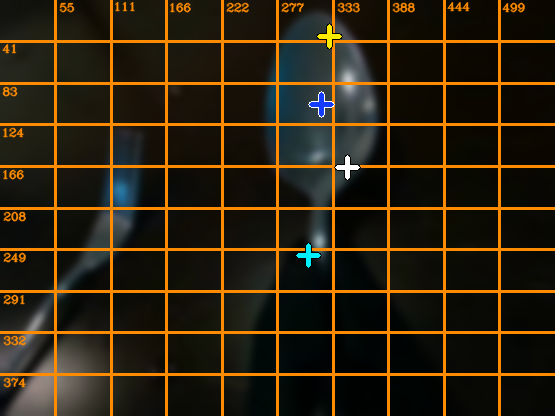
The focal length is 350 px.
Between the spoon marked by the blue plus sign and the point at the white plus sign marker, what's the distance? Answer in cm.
2.6
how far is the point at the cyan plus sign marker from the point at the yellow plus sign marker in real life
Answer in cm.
7.7
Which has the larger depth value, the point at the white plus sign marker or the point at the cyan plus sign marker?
point at the white plus sign marker
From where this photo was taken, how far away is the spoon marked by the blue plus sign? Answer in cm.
12.2
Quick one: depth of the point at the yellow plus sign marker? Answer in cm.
12.0
